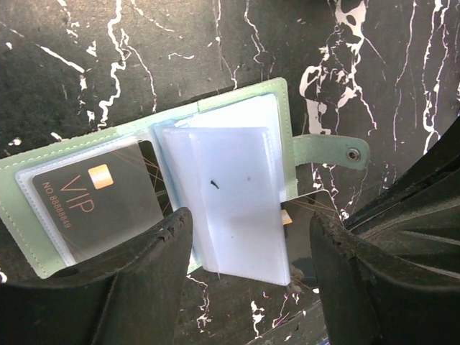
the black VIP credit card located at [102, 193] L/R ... left
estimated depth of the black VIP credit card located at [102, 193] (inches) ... 6.0
